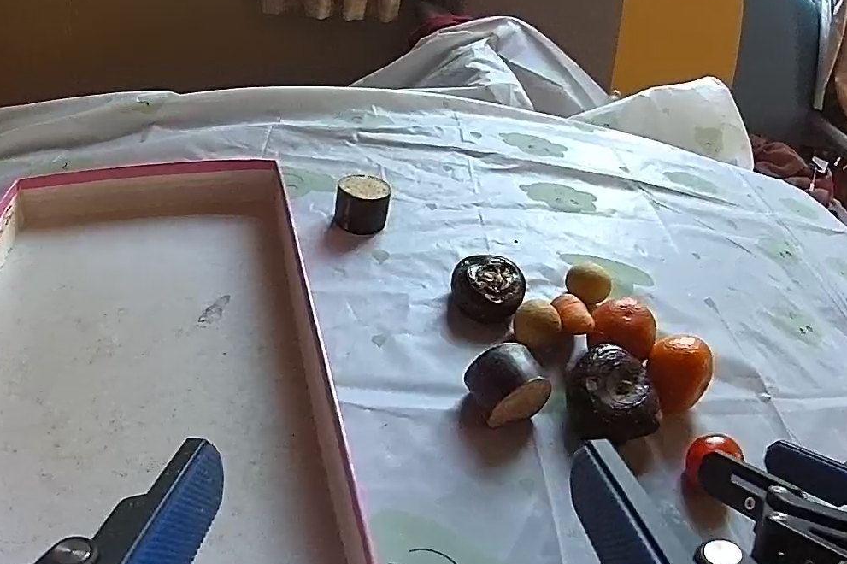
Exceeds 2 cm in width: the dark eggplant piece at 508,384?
Yes
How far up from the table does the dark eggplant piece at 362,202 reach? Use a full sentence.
In this pose, the height of the dark eggplant piece at 362,202 is 2.2 cm.
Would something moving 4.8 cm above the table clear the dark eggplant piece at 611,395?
Yes
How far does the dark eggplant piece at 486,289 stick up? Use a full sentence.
The dark eggplant piece at 486,289 stands 1.8 cm high.
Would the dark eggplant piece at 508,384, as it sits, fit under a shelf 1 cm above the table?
No
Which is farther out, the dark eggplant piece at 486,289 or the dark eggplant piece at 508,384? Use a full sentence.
Depth comparison of the dark eggplant piece at 486,289 and the dark eggplant piece at 508,384: the farther is the dark eggplant piece at 486,289.
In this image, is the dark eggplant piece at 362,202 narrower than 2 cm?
No
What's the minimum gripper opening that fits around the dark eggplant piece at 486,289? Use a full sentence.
To grasp the dark eggplant piece at 486,289, the gripper must open about 4.1 cm.
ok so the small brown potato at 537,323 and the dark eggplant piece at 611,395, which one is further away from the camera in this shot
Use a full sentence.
Of the pair the small brown potato at 537,323 and the dark eggplant piece at 611,395, the one farther out is the small brown potato.
